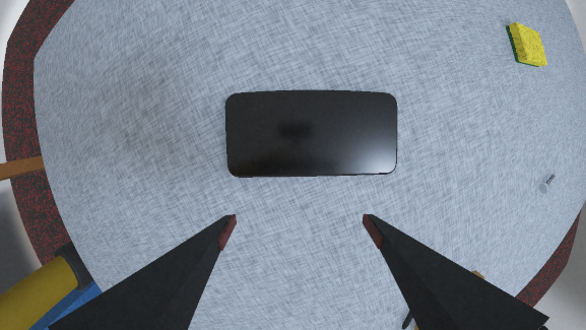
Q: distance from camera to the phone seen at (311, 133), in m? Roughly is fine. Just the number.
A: 0.17
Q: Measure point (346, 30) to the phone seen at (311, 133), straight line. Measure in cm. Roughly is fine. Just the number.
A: 10
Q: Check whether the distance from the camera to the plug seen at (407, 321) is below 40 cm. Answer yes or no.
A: yes
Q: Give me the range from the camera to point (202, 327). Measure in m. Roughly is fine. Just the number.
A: 0.22
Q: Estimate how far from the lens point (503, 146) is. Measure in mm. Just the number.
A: 176
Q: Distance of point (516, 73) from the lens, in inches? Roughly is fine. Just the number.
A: 6
